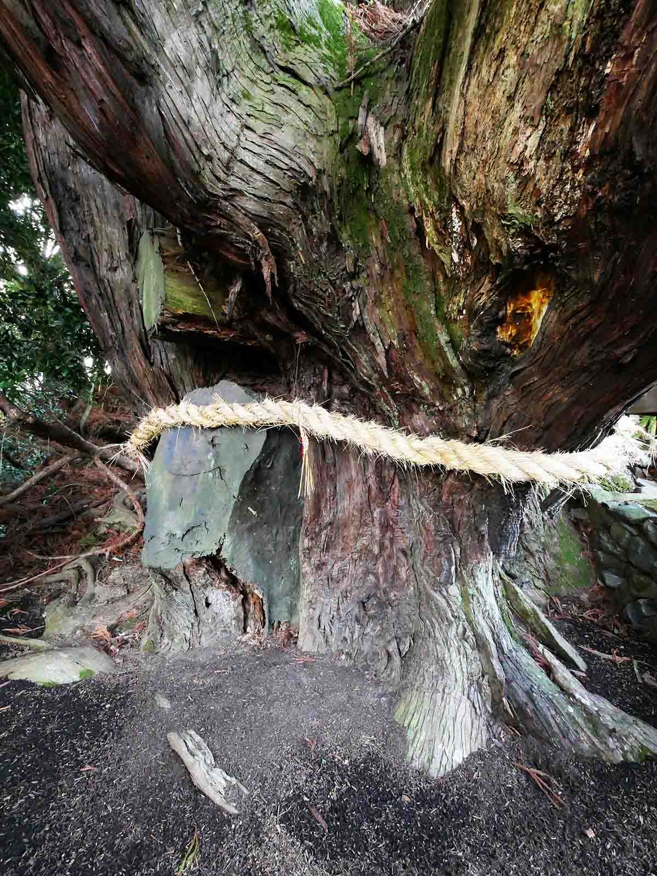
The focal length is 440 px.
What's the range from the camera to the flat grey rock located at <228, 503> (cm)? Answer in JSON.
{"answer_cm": 202.2}
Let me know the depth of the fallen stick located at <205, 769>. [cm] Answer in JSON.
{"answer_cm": 150.6}
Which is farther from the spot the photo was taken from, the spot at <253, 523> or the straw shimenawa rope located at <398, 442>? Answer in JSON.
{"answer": "spot at <253, 523>"}
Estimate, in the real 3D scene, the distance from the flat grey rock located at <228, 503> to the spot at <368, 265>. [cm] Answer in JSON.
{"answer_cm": 118.2}
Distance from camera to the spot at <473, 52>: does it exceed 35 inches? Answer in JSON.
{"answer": true}
